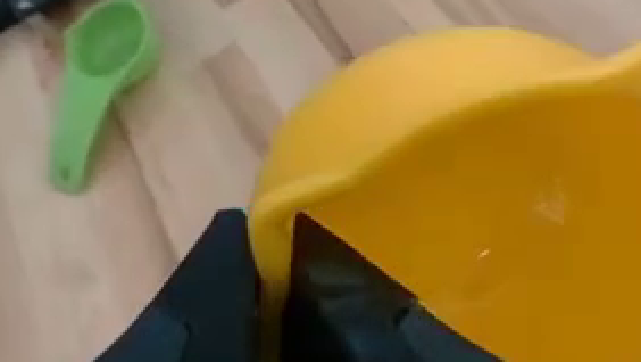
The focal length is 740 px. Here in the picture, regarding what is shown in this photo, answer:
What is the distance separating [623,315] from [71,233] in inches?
14.43

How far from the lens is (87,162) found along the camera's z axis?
46.4 centimetres

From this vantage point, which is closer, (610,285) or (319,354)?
(319,354)

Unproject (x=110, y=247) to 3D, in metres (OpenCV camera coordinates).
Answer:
(-0.126, 0.040, 0.433)

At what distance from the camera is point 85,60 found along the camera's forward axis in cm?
46.9

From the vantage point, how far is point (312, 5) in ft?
1.569

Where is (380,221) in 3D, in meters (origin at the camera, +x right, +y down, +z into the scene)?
(0.009, 0.007, 0.128)

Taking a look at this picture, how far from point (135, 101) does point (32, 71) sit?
9.7 cm

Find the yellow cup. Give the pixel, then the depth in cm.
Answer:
[519,221], 13.8 cm

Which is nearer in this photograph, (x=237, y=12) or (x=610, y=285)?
(x=610, y=285)

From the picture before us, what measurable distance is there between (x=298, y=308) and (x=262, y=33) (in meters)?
0.409

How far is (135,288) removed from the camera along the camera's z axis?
0.418 metres

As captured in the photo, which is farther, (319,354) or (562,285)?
(562,285)

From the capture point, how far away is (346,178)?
9.6cm

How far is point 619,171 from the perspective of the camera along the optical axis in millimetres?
131

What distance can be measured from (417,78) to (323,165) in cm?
1.9

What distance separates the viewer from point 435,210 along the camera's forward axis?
132mm

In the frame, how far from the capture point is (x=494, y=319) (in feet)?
0.472
